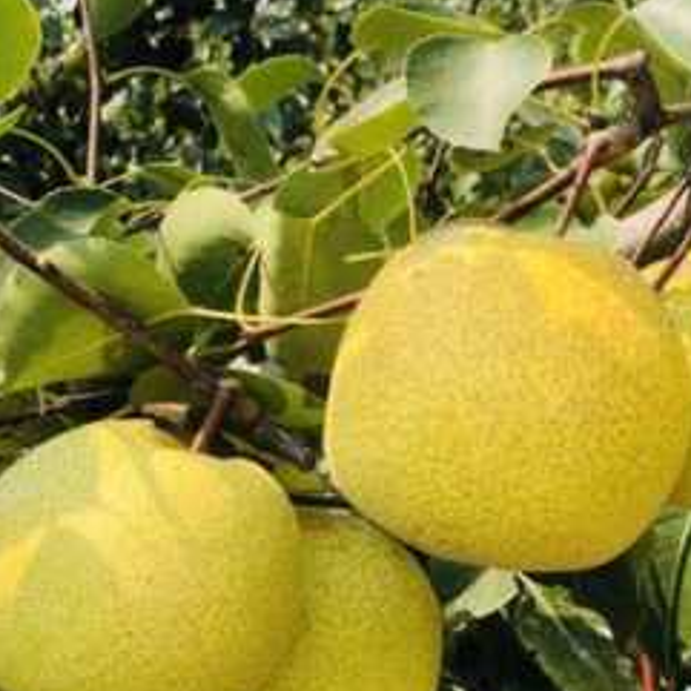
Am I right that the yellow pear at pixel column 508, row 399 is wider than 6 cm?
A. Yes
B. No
A. Yes
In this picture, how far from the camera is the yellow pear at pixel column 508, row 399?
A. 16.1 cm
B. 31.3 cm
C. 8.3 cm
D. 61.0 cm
D. 61.0 cm
